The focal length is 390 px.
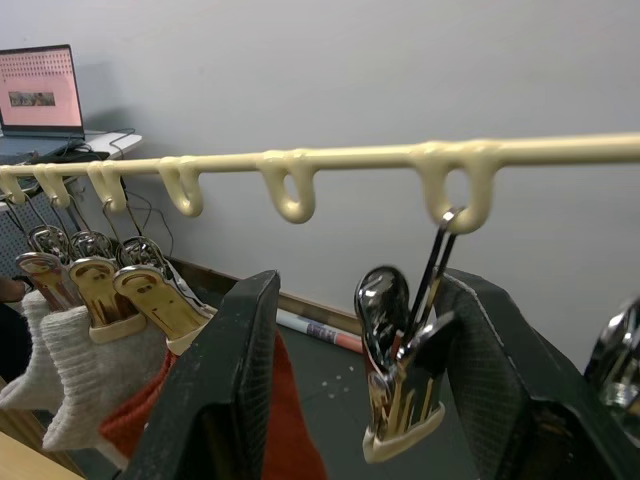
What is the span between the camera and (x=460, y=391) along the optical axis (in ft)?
0.27

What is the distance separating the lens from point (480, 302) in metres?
0.07

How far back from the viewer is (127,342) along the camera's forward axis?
163 mm

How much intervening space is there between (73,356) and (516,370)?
0.542 feet

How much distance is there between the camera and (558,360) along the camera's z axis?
2.50 inches

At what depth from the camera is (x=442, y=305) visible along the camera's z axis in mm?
89

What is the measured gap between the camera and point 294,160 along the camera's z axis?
0.09 m

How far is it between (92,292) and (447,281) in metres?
0.14

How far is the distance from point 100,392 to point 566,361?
0.17 meters

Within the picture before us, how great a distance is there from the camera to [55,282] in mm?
159

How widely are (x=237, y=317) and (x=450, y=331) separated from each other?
4.5 cm

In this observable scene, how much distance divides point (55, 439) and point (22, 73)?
47.85 inches

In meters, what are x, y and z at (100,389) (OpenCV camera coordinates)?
(-0.092, 0.063, 0.161)

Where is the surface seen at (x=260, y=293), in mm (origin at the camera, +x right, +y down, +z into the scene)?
(-13, 12, 83)

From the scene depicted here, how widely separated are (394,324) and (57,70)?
3.981ft

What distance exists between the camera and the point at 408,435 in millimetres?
102

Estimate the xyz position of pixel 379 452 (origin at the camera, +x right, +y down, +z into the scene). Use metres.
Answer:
(0.016, 0.059, 0.106)

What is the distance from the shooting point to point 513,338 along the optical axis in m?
0.07
